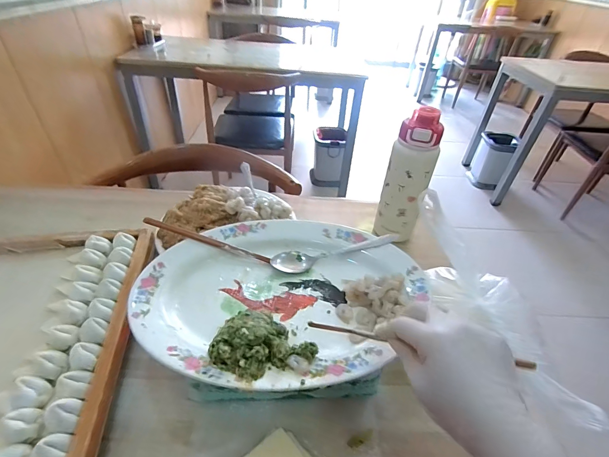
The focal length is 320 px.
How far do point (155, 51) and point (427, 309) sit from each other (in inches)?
81.49

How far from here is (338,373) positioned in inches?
12.27

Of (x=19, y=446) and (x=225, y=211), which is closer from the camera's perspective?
(x=19, y=446)

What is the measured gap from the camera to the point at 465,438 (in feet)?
0.759

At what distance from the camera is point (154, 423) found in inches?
14.82

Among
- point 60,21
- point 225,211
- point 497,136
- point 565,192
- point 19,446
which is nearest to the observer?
point 19,446

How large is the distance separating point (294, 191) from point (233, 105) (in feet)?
5.710

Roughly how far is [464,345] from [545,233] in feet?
6.683

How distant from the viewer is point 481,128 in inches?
88.47

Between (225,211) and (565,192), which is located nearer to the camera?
(225,211)

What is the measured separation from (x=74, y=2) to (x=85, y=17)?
0.252ft

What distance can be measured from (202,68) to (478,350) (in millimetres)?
1707

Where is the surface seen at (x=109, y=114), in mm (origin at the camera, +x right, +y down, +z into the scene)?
(-980, -573, 1630)

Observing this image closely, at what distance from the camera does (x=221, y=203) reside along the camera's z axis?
0.545 meters

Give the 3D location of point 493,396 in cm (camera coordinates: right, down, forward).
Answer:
(13.5, 12.0, 23.2)

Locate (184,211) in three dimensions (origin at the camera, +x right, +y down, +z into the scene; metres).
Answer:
(-0.203, -0.029, 0.550)

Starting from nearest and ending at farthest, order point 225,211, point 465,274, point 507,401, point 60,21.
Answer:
point 507,401 → point 465,274 → point 225,211 → point 60,21

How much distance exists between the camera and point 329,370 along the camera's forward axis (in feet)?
1.033

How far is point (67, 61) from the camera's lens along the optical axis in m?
1.290

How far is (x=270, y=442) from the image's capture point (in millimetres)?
343

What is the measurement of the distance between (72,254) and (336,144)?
1.661m

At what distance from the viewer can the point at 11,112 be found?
107.8cm
